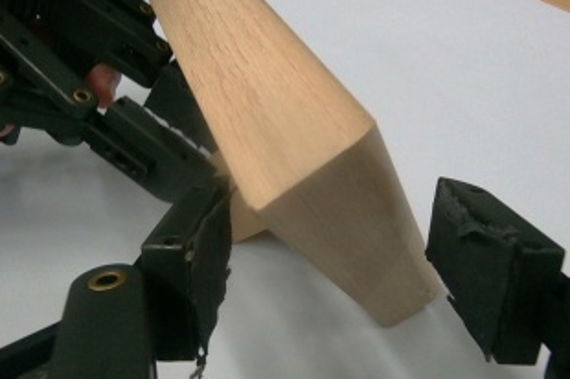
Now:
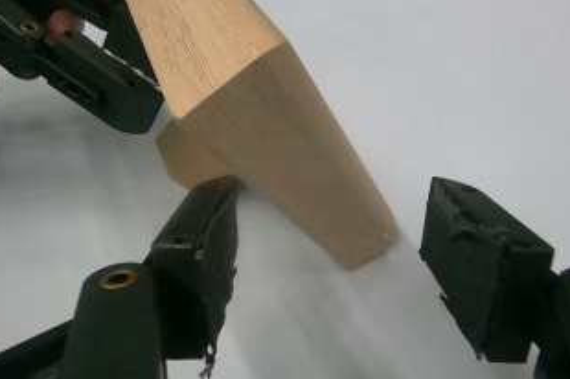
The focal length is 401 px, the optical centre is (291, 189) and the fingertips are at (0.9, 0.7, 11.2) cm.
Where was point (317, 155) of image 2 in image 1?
[384, 230]
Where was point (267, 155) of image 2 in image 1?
[336, 236]
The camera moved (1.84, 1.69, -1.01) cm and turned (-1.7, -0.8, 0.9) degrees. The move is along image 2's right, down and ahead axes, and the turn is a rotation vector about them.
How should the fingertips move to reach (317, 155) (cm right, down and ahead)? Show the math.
Match in image 1: (384, 230)
Lens distortion: small
Corrected for the turn = (384, 230) rotated by (1.7, 0.8, -0.9) degrees = (390, 217)
Disparity in x = 390 - 317 = 73 px
Pixels from centre = 390 - 291 = 99 px
Depth = (focal length * move right - pixels from centre * move ahead) / disparity = (401 * 1.84 - 99 * (-1.01)) / 73 = (737.84 - (-99.99)) / 73 = 837.83 / 73 = 11.5 cm
Right of the camera = (x - centre x) * depth / focal length = (317 - 291) * 11.5 / 401 = 0.7 cm
Down from the camera = (y - centre y) * depth / focal length = (155 - 189) * 11.5 / 401 = -1.0 cm
Offset = (right, down, depth) - fingertips = (0.7, -1.0, 11.5) - (0.9, 0.7, 11.2) = (-0.2, -1.7, 0.3) cm
Between the fingers? maybe
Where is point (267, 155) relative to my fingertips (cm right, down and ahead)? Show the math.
Match in image 1: (336, 236)
Lens distortion: small
Corrected for the turn = (336, 236) rotated by (1.7, 0.8, -0.9) degrees = (342, 223)
Disparity in x = 342 - 267 = 75 px
Pixels from centre = 342 - 291 = 51 px
Depth = (focal length * move right - pixels from centre * move ahead) / disparity = (401 * 1.84 - 51 * (-1.01)) / 75 = (737.84 - (-51.51)) / 75 = 789.35 / 75 = 10.5 cm
Right of the camera = (x - centre x) * depth / focal length = (267 - 291) * 10.5 / 401 = -0.6 cm
Down from the camera = (y - centre y) * depth / focal length = (155 - 189) * 10.5 / 401 = -0.9 cm
Offset = (right, down, depth) - fingertips = (-0.6, -0.9, 10.5) - (0.9, 0.7, 11.2) = (-1.5, -1.6, -0.7) cm
Between the fingers? maybe
